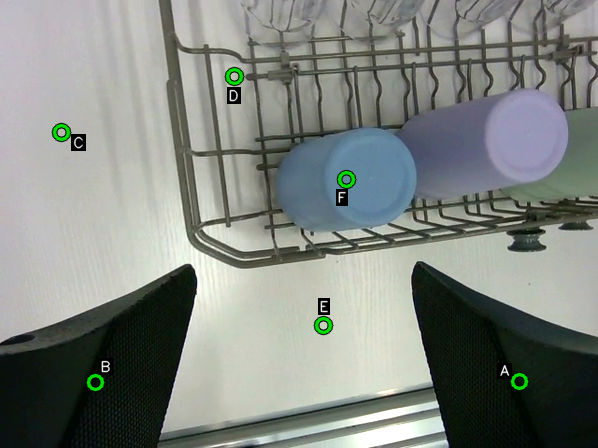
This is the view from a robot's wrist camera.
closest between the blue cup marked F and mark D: blue cup marked F
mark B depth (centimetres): 8.1
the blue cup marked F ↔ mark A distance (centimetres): 15.6
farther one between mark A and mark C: mark C
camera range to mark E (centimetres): 37.6
